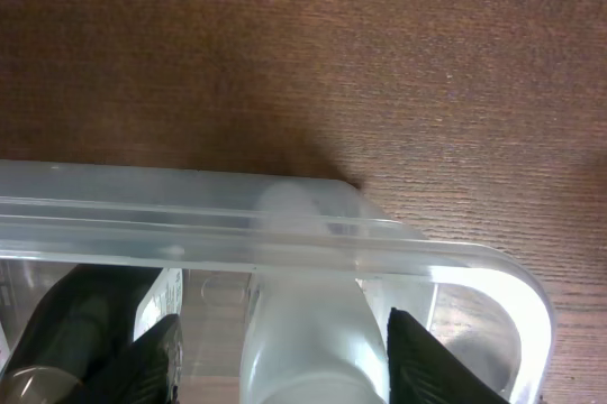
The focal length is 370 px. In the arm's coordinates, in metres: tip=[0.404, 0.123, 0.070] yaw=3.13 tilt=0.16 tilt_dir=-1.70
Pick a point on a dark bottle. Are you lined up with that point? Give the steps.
Dark bottle: pixel (73, 337)
Going straight down, the gripper lands at: (268, 231)
Offset right in the picture ~ -0.053 m
Offset up in the picture ~ -0.003 m
Picture right, in the arm's axes = (cos(yaw), sin(yaw)) = (cos(3.13), sin(3.13)) = (-1.000, 0.012)
Picture up, in the arm's axes = (-sin(yaw), cos(yaw)) = (-0.012, -1.000)
Move = offset right * picture right + offset up * picture up = -0.053 * (-1.000, 0.012) + (-0.003) * (-0.012, -1.000) = (0.053, 0.002) m
Target = tip + move = (0.404, 0.123) + (0.053, 0.002) = (0.457, 0.125) m
Distance to move = sqrt(0.053**2 + 0.002**2) = 0.053 m
Lined up (within 0.02 m)? 0.053 >= 0.02, so no
